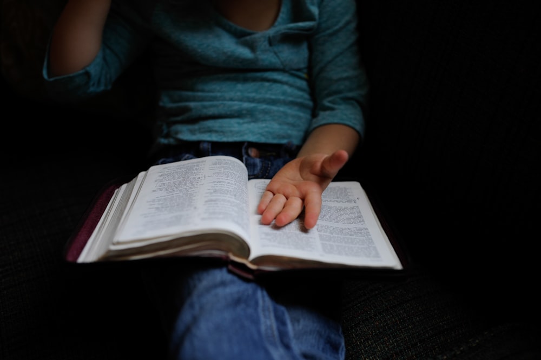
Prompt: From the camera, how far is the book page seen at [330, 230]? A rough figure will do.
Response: 55 centimetres

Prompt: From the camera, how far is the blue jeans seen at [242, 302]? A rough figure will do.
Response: 49 centimetres

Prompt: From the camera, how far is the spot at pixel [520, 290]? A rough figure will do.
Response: 57 centimetres

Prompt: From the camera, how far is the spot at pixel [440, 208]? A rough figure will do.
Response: 64 centimetres

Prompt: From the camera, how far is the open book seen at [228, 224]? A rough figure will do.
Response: 49 centimetres

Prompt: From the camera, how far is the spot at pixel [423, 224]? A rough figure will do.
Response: 67 centimetres

